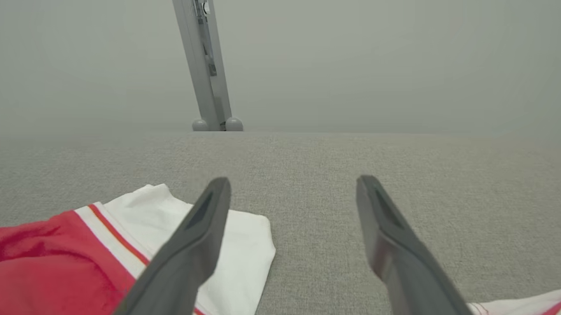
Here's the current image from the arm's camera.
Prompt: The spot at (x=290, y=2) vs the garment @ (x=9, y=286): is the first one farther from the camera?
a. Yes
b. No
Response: a

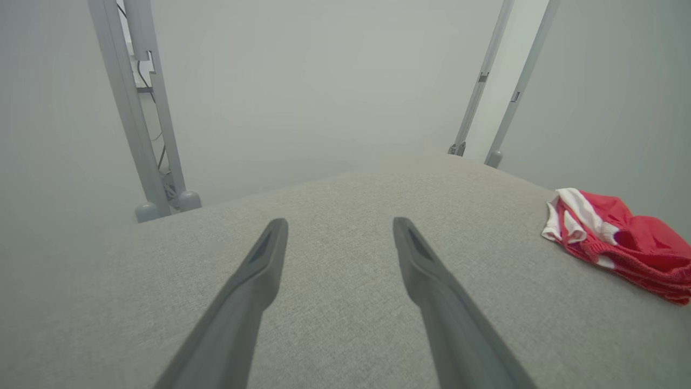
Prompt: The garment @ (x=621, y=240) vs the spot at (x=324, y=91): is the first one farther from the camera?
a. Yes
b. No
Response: b

